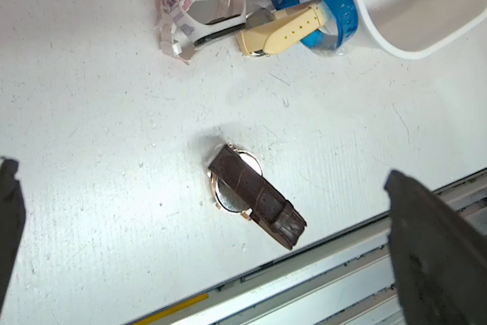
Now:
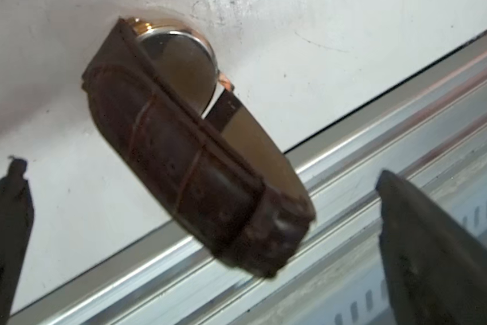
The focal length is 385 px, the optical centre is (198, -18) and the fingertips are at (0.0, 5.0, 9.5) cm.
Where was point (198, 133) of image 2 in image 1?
[263, 182]
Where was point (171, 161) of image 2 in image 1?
[252, 190]
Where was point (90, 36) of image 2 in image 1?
[210, 151]
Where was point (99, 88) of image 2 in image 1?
[222, 164]
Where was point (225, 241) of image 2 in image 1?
[271, 221]
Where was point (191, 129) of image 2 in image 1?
[261, 181]
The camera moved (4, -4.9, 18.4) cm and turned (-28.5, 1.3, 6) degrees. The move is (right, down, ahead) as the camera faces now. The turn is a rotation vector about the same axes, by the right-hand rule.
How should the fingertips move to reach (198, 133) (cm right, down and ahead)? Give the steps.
Same point in image 1: (263, 182)
Lens distortion: small, but non-square pixels can throw off triangulation
Estimated depth ≈ 8.9 cm
Right of the camera ≈ 0.0 cm
Down from the camera ≈ 3.3 cm
From the fingertips = (right, down, depth) - fingertips = (0.0, 3.3, 8.9) - (0.0, 5.0, 9.5) = (0.0, -1.7, -0.6) cm
Between the fingers? no
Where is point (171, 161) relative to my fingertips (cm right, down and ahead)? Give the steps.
Same point in image 1: (252, 190)
Lens distortion: small, but non-square pixels can throw off triangulation
Estimated depth ≈ 8.7 cm
Right of the camera ≈ -0.6 cm
Down from the camera ≈ 3.8 cm
From the fingertips = (right, down, depth) - fingertips = (-0.6, 3.8, 8.7) - (0.0, 5.0, 9.5) = (-0.6, -1.2, -0.8) cm
Between the fingers? maybe
